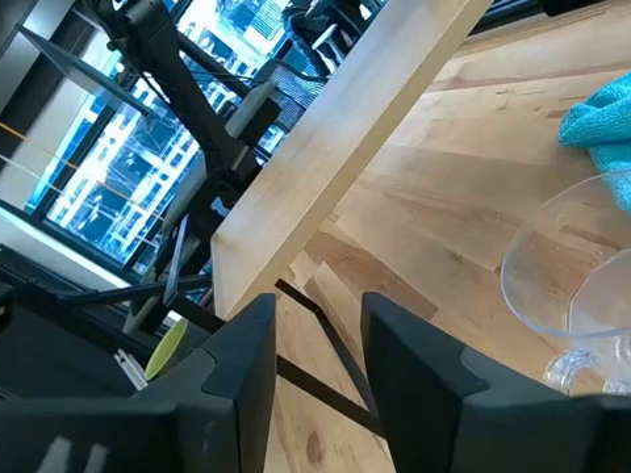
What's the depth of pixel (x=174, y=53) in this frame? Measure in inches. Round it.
23 inches
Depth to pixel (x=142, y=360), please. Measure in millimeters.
766 millimeters
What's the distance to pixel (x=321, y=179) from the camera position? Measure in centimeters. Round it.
25 centimeters
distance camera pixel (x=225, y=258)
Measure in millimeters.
334 millimeters
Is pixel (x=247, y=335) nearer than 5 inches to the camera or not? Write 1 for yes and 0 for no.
1
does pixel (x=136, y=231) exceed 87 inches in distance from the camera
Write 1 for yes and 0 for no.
1
